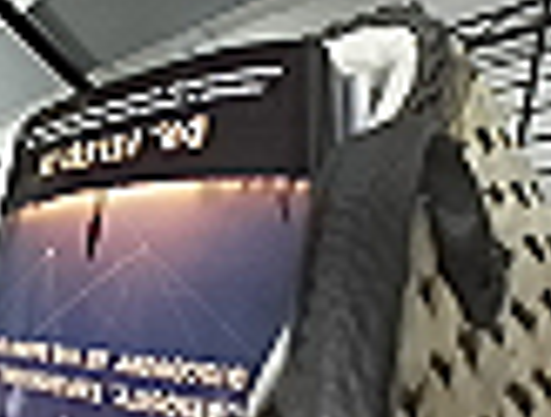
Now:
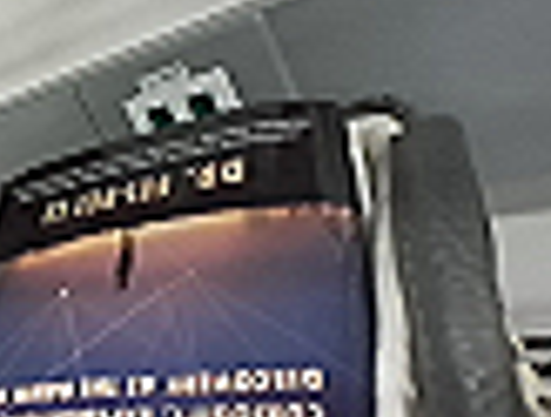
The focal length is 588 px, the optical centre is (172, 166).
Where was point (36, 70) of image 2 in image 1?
out of view
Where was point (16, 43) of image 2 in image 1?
out of view
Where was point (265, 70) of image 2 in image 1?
out of view
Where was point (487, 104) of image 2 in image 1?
out of view
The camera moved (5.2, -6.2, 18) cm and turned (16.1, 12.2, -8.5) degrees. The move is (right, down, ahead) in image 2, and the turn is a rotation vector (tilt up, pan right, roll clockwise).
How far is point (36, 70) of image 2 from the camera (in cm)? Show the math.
Match in image 1: out of view, so can't triangulate
Depth ≈ 42.0 cm
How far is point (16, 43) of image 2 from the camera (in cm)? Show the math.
Match in image 1: out of view, so can't triangulate
Depth ≈ 41.5 cm
